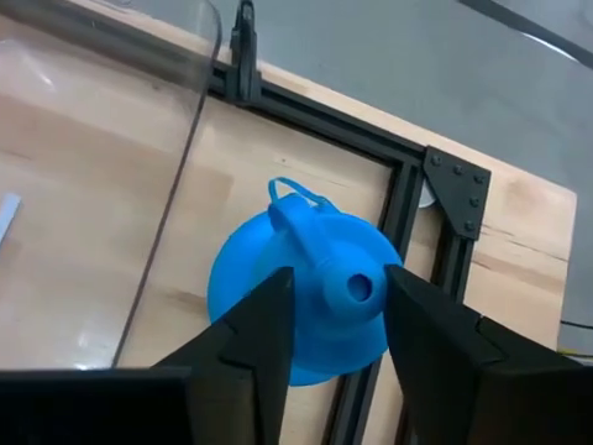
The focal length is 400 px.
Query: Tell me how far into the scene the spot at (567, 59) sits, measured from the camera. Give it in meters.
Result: 1.54 m
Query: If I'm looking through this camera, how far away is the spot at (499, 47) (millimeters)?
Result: 1468 mm
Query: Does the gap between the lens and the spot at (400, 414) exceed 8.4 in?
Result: yes
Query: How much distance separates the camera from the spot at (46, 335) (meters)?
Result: 0.25 m
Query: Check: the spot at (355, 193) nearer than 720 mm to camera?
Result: yes
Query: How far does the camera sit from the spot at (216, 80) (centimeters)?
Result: 29 cm
